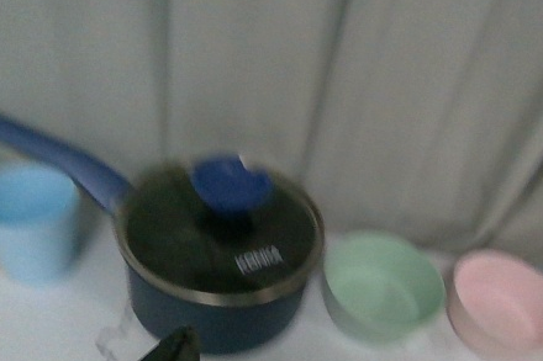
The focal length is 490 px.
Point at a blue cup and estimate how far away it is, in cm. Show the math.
Location: (25, 202)
Endpoints: (7, 166), (63, 274)
Size in the image = sqrt((63 - 7)^2 + (274 - 166)^2) = 122 px
Real size ≈ 10.3 cm
Depth = focal length * real size / size in the image = 490 * 10.3 / 122 = 41.4 cm
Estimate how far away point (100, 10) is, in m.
0.365
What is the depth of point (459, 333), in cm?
48.6
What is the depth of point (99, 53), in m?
0.390
